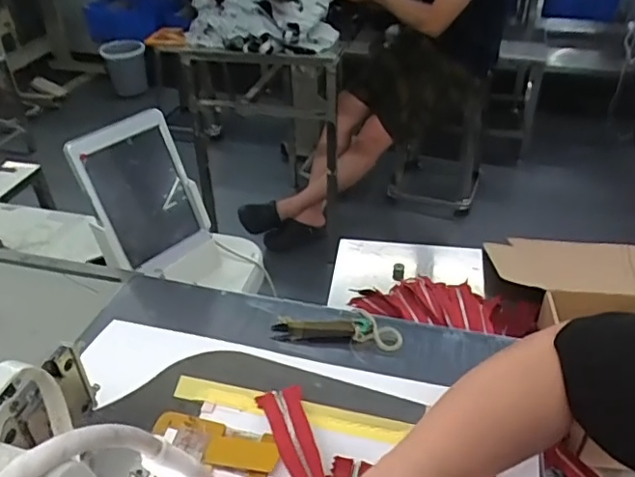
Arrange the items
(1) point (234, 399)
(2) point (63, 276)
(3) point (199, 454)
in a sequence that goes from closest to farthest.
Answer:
(3) point (199, 454) → (1) point (234, 399) → (2) point (63, 276)

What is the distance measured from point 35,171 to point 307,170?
3.963 ft

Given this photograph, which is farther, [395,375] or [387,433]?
[395,375]

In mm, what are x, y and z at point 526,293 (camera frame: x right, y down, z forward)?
(357, 93, 947)

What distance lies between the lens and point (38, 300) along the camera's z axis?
665 mm

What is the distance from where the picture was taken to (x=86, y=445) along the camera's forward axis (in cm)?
19.2

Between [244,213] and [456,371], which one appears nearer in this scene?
[456,371]

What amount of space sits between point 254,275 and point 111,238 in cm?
22.9

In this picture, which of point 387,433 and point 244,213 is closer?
point 387,433

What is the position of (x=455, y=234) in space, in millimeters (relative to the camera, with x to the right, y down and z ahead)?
(585, -18, 2342)

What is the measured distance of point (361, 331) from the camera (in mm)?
571

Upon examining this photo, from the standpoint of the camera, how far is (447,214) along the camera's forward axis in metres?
2.279

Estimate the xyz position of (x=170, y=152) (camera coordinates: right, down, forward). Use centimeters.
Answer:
(-21.7, -12.7, 81.6)

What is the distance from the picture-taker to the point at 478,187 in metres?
2.266

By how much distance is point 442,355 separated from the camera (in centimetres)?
56.0

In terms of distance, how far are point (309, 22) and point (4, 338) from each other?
69.45 inches

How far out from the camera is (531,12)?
229.2 centimetres

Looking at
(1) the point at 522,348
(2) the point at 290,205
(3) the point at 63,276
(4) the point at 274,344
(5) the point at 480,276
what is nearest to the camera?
(1) the point at 522,348

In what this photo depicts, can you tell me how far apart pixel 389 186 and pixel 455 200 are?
27.9 centimetres

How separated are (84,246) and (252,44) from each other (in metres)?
1.167

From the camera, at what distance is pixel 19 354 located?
1.995 feet

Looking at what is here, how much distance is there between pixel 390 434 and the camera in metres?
0.482

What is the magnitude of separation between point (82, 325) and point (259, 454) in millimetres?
288
